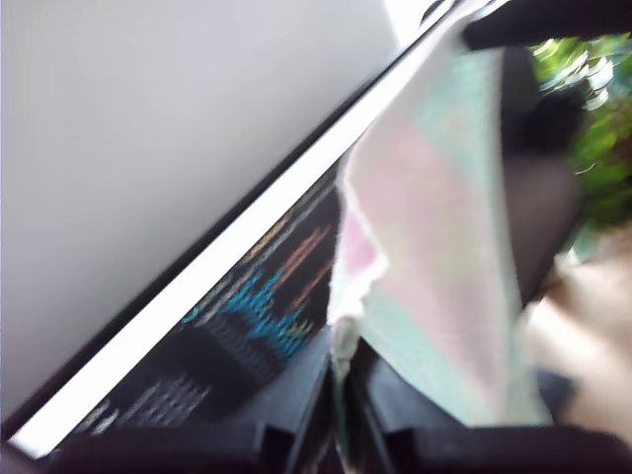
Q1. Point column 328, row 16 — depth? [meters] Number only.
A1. 0.461

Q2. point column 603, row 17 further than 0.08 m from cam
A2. yes

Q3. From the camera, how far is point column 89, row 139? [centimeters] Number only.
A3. 30.7

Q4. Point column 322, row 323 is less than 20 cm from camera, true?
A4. no

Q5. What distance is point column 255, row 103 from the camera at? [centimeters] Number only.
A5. 40.2

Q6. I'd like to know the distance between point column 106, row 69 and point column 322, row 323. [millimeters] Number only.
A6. 235

